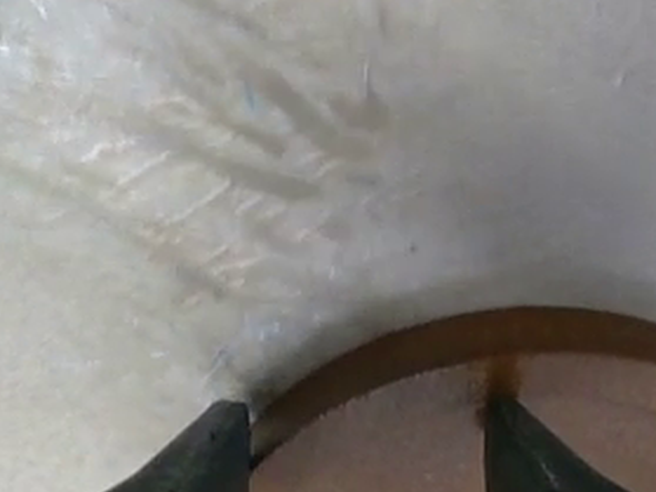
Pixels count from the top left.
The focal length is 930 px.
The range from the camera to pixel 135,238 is 136 millimeters.
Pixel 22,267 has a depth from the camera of 138 millimeters.
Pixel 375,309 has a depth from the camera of 144 millimeters.
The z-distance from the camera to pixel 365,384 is 145 millimeters.
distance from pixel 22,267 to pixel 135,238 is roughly 18 millimeters
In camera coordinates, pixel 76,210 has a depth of 132 millimeters.
